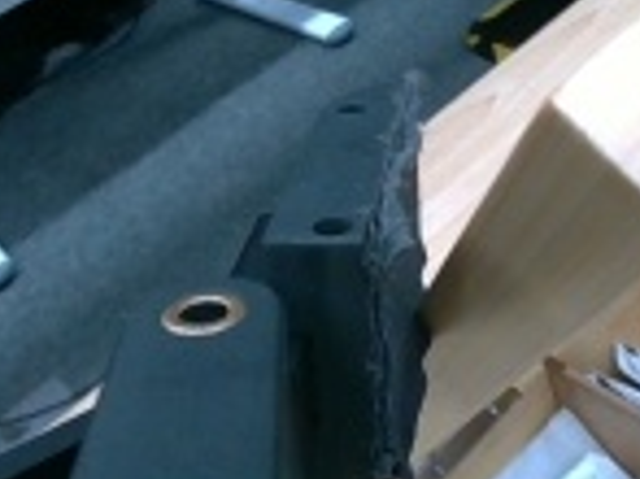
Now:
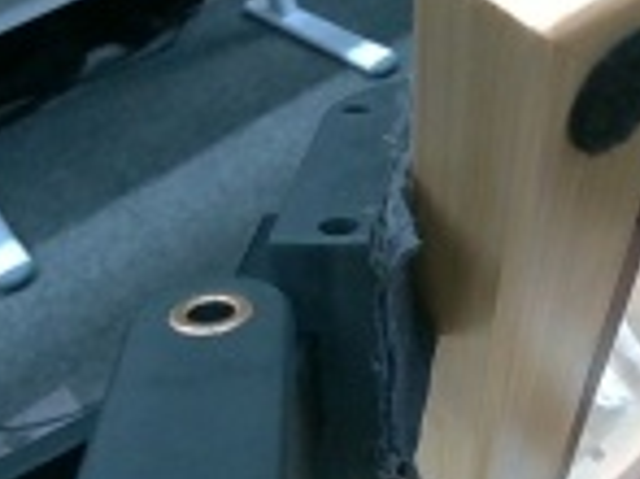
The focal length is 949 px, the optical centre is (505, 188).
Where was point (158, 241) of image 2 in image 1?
[134, 228]
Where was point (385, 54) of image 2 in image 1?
[341, 22]
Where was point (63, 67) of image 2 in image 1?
[23, 70]
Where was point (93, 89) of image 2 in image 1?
[56, 88]
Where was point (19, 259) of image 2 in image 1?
out of view
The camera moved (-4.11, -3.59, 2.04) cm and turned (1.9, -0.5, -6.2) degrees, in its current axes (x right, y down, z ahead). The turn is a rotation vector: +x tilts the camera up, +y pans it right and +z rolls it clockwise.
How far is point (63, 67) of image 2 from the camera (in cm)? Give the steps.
Match in image 1: (23, 70)
Lens distortion: small
With the camera's turn undone = (23, 70) rotated by (-1.9, 0.5, 6.2) degrees = (49, 52)
Disparity in y = 52 - 67 = -15 px
Pixels from centre = 52 - 188 = -136 px
Depth = (focal length × move down - pixels from centre × move ahead) / disparity = (949 × (-3.59) - (-136) × 2.04) / (-15) = (-3406.91 - (-277.44)) / (-15) = -3129.47 / (-15) = 208.6 cm
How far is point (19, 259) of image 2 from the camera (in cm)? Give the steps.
Match in image 1: out of view, so can't triangulate
Depth ≈ 155.3 cm
